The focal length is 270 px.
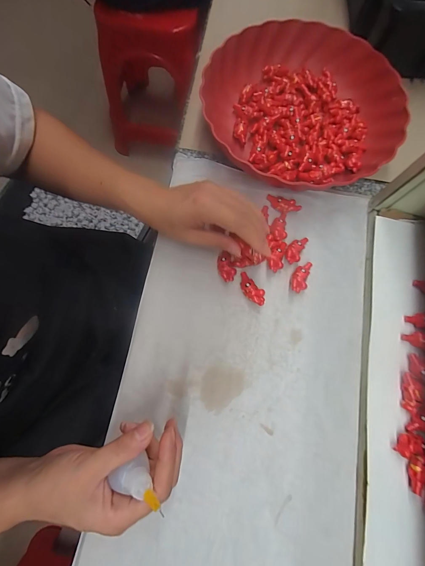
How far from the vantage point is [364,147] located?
350 mm

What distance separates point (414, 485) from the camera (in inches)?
9.91

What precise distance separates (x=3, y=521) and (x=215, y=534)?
6.82 inches

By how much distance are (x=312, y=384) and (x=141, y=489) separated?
0.612 ft

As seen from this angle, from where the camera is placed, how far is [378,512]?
0.250 meters

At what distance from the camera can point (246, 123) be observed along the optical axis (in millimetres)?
343

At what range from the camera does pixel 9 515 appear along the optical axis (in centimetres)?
20.2

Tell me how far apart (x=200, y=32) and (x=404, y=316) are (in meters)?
0.893

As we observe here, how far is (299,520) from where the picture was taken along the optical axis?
0.858 ft

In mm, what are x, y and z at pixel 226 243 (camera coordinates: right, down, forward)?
(14, -40, 273)

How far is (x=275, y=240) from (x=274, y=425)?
0.195 meters

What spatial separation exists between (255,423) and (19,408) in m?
0.268

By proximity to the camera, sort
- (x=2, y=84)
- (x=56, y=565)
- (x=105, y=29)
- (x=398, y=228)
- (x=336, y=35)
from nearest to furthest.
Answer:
(x=2, y=84), (x=398, y=228), (x=336, y=35), (x=56, y=565), (x=105, y=29)

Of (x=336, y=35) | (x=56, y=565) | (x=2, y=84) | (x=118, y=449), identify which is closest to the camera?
(x=118, y=449)

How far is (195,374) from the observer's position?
0.940ft

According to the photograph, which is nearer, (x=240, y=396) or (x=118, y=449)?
(x=118, y=449)

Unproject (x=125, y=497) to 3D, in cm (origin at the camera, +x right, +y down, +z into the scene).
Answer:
(-6.3, 15.5, 20.1)

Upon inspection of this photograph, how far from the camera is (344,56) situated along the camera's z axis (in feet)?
1.185

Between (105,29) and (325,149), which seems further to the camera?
(105,29)

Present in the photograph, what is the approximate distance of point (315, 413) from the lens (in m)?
0.284

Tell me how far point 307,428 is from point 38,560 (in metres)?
0.878

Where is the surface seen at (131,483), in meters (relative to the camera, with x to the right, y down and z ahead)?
(-0.057, 0.141, 0.195)

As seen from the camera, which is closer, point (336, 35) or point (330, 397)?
point (330, 397)
